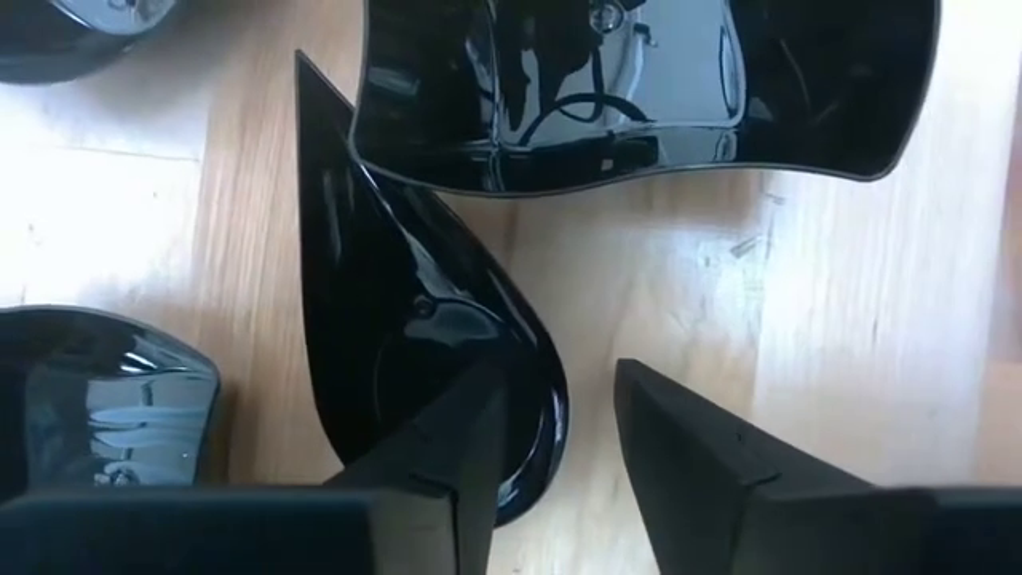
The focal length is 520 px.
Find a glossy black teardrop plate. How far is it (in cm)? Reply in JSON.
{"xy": [417, 305], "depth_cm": 10.8}
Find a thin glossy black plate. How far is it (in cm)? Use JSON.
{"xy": [534, 96], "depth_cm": 10.0}
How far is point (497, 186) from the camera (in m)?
0.099
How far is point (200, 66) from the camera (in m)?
0.125
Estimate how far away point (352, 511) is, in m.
0.035
